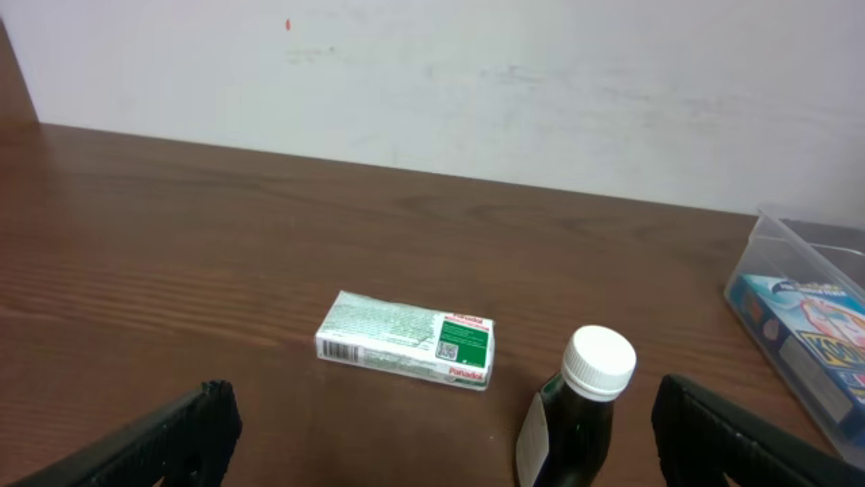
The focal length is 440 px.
What's the straight-line gap from fingertip to the green-and-white box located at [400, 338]?
A) 5.4 inches
B) 12.8 inches
C) 3.6 inches
D) 8.4 inches
=> D)
Determine if the white cap is positioned left of the end effector.
A) No
B) Yes
=> A)
Moving forward 2 inches along where it's aimed, does the hand stay short of the white cap?
A) No
B) Yes
=> B)
